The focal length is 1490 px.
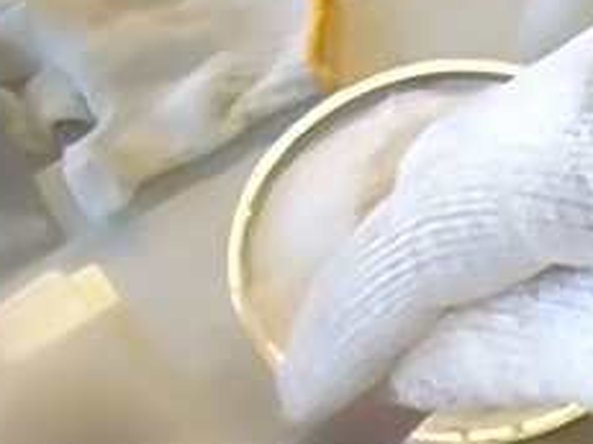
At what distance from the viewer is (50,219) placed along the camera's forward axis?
1.844 feet

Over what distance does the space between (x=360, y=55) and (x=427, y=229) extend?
0.332m

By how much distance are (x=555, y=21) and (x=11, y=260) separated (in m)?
0.216

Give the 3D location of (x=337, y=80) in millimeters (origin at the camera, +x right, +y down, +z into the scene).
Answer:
(16, -55, 581)

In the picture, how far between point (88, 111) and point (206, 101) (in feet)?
0.157

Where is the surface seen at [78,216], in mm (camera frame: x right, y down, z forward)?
(-82, -2, 567)

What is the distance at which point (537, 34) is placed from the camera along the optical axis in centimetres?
53.2

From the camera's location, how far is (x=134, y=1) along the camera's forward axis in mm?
610

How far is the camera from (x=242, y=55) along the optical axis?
1.936 feet

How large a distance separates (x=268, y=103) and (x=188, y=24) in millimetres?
52

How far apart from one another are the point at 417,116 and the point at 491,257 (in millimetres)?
274

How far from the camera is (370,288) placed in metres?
0.276

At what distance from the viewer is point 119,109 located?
58.8 cm

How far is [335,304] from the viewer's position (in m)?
0.283

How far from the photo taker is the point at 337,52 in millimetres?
589

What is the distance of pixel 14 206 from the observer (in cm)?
56.5

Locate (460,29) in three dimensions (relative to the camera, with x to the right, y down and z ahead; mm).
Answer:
(65, -76, 584)
